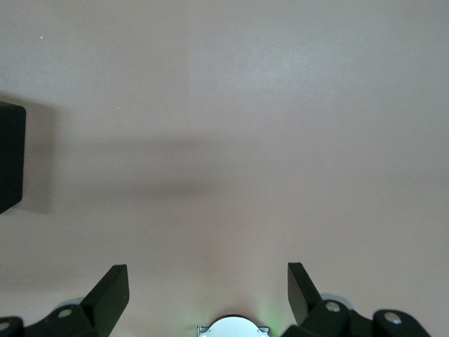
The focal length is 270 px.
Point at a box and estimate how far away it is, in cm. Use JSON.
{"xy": [8, 154], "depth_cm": 54.3}
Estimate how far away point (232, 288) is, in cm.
67.6
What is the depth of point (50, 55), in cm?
54.4
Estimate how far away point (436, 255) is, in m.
0.648
